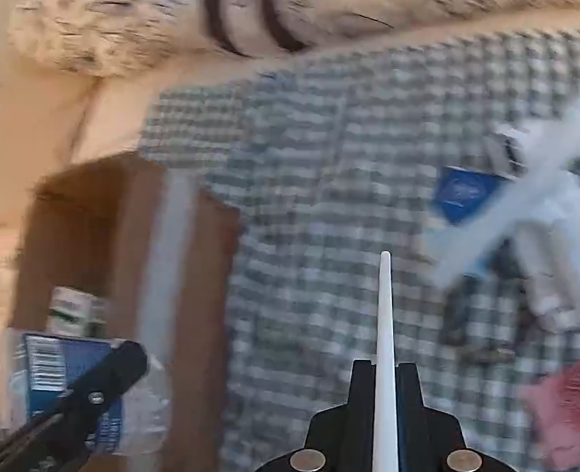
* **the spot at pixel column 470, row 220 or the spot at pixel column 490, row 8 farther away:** The spot at pixel column 490, row 8
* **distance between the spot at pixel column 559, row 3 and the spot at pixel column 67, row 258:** 57.9 cm
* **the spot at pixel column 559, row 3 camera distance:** 29.4 cm
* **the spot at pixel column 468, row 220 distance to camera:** 28.7 cm
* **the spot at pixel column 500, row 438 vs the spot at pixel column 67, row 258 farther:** The spot at pixel column 67, row 258
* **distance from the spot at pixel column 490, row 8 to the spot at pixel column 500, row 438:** 37.3 cm
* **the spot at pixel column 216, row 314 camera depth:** 39.9 cm
